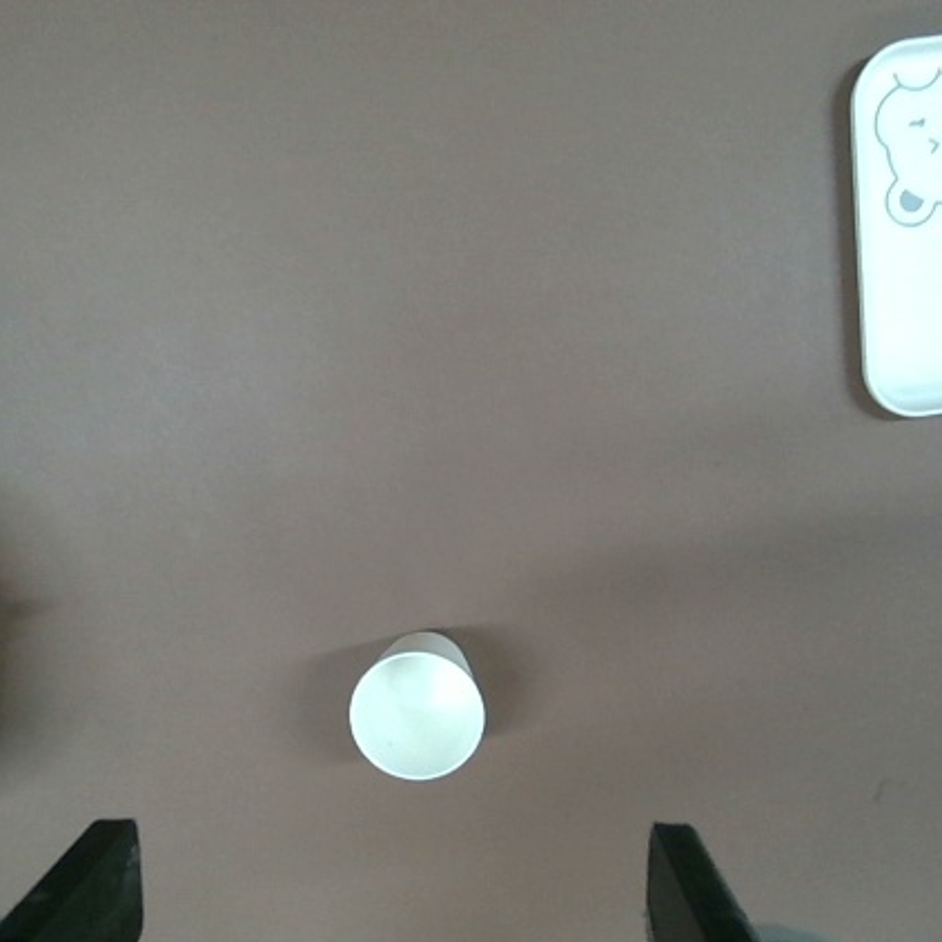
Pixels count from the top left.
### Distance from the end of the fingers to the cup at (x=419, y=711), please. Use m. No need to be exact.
about 0.32 m

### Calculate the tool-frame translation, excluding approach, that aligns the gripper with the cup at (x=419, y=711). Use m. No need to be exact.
left: 0.01 m, then down: 0.06 m

